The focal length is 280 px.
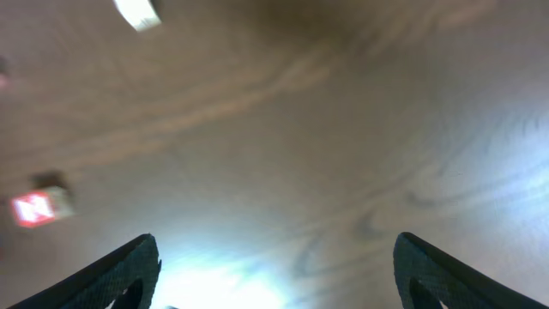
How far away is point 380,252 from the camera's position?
0.359 meters

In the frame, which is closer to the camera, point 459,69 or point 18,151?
point 18,151

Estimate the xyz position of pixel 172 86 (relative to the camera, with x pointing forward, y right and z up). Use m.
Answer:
(0.324, -0.115, 0.078)

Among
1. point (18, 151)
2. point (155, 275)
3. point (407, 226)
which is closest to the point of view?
point (155, 275)

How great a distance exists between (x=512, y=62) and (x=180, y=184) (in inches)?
18.53

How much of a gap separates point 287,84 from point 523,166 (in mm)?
349

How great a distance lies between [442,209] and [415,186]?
0.164ft

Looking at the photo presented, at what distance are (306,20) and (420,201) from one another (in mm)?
275

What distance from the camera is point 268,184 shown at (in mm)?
339

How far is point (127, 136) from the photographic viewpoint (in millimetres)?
318

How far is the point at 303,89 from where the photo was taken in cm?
34.3

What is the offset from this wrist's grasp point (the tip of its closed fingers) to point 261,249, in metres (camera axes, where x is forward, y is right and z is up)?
(0.245, -0.013, -0.082)

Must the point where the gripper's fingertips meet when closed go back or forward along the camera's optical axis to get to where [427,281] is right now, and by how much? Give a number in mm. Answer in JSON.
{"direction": "back", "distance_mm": 19}

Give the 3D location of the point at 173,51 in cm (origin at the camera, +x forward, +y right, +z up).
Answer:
(32.3, -11.4, 11.8)

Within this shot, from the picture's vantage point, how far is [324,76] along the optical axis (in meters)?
0.346

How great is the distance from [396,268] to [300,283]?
281 millimetres

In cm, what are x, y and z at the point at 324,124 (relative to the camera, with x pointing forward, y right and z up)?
(34.7, 6.6, 3.5)

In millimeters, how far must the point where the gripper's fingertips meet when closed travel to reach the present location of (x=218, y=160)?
246

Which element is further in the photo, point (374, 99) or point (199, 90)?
point (374, 99)

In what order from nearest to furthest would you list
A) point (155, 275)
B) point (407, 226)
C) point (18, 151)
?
1. point (155, 275)
2. point (18, 151)
3. point (407, 226)

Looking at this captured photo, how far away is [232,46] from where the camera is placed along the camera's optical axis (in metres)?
0.331

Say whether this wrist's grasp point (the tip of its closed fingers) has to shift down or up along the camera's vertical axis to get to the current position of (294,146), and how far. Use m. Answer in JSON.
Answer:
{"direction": "up", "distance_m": 0.043}

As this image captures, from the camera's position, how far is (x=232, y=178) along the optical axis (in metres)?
0.334

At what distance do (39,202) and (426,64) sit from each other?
1.567ft

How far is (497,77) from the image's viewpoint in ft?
1.237

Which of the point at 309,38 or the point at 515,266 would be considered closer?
the point at 309,38

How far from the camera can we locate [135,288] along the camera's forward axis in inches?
3.25
